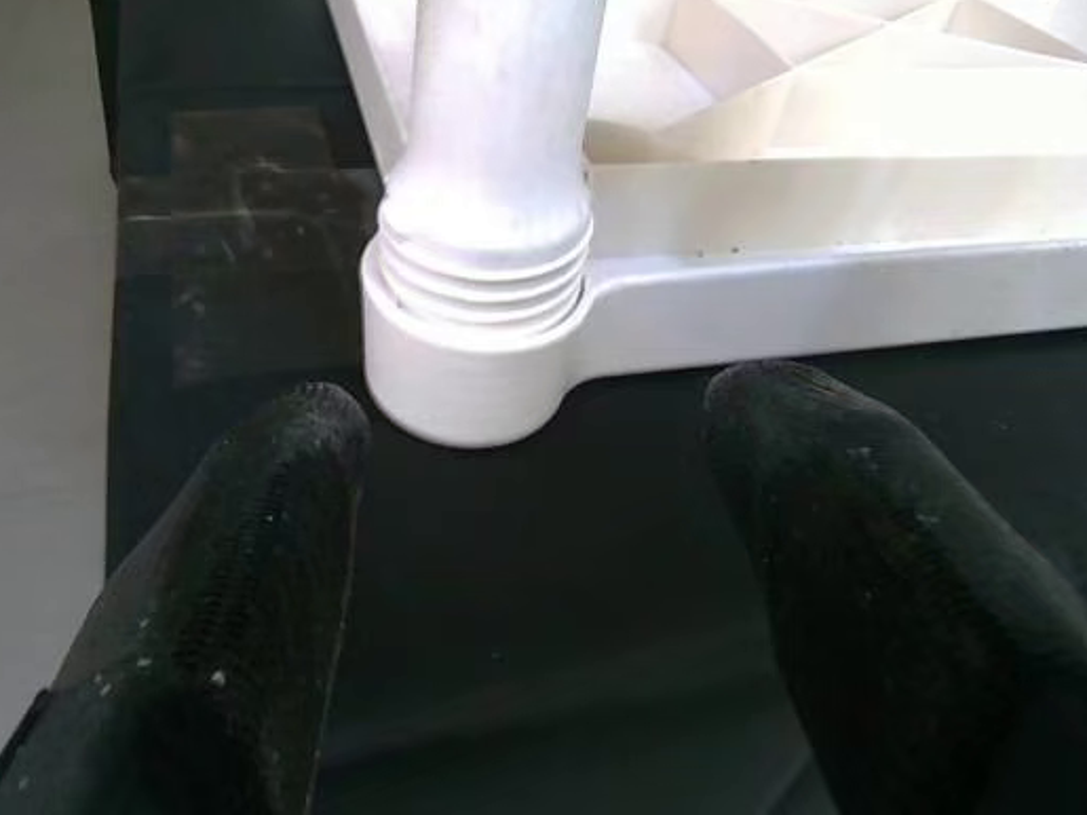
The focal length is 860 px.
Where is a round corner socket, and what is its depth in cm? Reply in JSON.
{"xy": [463, 387], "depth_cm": 19.7}
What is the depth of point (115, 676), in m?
0.057
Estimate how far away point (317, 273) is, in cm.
25.6
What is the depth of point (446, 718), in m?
0.169
